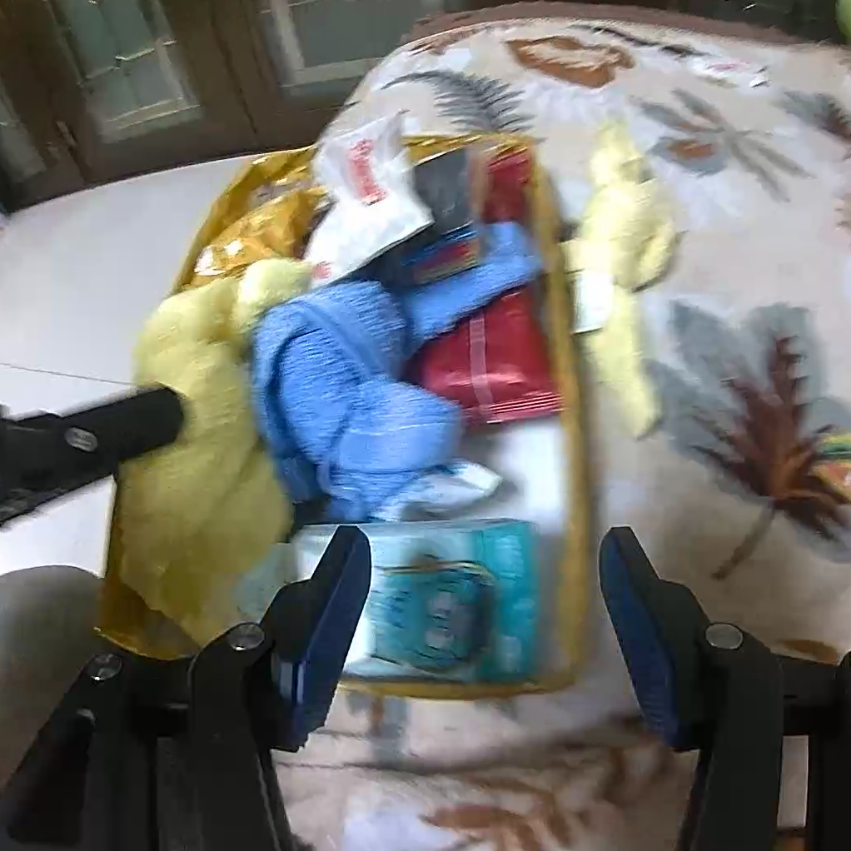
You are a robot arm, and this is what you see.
If a flashlight at the pale yellow plush toy were aimed straight at the flat red foil packet seen at x=490, y=364, which way across the photo would its beam point, right or left? left
Which object has less sideways clearance from the picture's right border, the pale yellow plush toy or the flat red foil packet seen at x=490, y=364? the pale yellow plush toy
